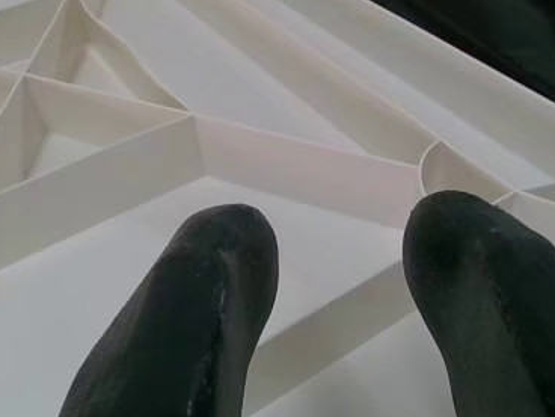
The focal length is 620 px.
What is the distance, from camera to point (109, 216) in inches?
10.02

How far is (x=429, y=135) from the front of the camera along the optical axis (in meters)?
0.24

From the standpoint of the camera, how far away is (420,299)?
0.10m

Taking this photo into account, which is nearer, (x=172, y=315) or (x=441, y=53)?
(x=172, y=315)

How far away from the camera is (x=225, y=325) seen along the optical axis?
0.07 meters

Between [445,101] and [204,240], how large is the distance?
0.23 meters

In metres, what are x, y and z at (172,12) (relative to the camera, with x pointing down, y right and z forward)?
(-0.128, -0.068, 0.395)

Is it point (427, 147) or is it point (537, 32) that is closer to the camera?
point (427, 147)

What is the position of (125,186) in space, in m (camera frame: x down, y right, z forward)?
(-0.009, -0.062, 0.254)

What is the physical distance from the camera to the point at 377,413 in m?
0.17

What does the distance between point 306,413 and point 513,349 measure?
0.383ft

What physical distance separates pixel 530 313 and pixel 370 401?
0.12m

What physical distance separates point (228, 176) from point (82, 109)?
3.23 inches

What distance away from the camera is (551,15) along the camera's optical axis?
0.36 m

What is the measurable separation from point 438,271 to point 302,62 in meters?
0.24

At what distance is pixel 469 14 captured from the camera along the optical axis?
0.37m

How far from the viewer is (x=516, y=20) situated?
1.178 ft

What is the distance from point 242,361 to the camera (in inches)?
3.14

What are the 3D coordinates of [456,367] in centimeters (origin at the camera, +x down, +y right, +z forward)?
(2.3, 2.6, 8.8)

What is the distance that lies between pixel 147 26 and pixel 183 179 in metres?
0.16

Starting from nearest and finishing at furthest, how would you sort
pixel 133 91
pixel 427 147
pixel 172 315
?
pixel 172 315 → pixel 427 147 → pixel 133 91

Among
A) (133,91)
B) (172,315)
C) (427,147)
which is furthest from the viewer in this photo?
(133,91)

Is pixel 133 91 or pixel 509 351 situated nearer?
pixel 509 351
